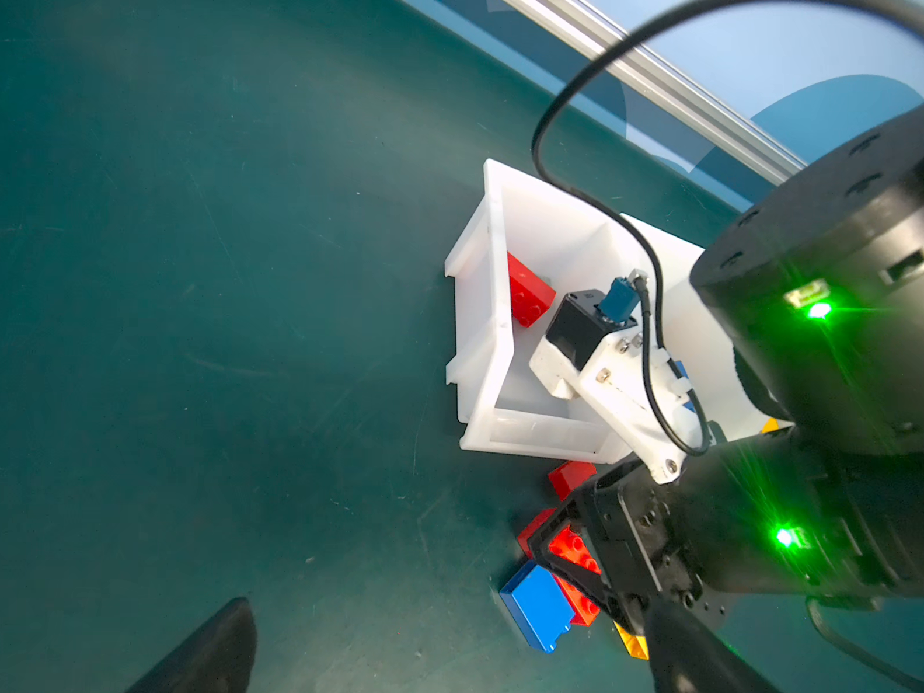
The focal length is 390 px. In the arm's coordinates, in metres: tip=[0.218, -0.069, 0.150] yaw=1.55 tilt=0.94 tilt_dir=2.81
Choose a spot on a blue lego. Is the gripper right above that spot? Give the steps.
Blue lego: pixel (532, 594)
Going straight down, the gripper lands at: (341, 579)
Gap right in the image: about 0.114 m
Gap up in the image: about -0.010 m
Image right, in the arm's axes = (cos(yaw), sin(yaw)) = (cos(1.55), sin(1.55)) = (0.021, 1.000)
Image up, in the arm's axes = (-sin(yaw), cos(yaw)) = (-1.000, 0.021)
Move = gap right * image right + gap up * image up = 0.114 * (0.021, 1.000) + (-0.010) * (-1.000, 0.021) = (0.012, 0.114) m
Goal = tip + move = (0.218, -0.069) + (0.012, 0.114) = (0.230, 0.045) m
Distance to move = sqrt(0.012^2 + 0.114^2) = 0.115 m
Lined up (within 0.02 m)? 0.115 >= 0.02, so no
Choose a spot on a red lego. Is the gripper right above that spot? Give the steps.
Red lego: pixel (532, 295)
Going straight down, the gripper lands at: (341, 579)
Gap right in the image: about 0.125 m
Gap up in the image: about 0.188 m
Image right, in the arm's axes = (cos(yaw), sin(yaw)) = (cos(1.55), sin(1.55)) = (0.021, 1.000)
Image up, in the arm's axes = (-sin(yaw), cos(yaw)) = (-1.000, 0.021)
Move = gap right * image right + gap up * image up = 0.125 * (0.021, 1.000) + 0.188 * (-1.000, 0.021) = (-0.185, 0.129) m
Goal = tip + move = (0.218, -0.069) + (-0.185, 0.129) = (0.033, 0.060) m
Distance to move = sqrt((-0.185)^2 + 0.129^2) = 0.226 m
Lined up (within 0.02 m)? 0.226 >= 0.02, so no
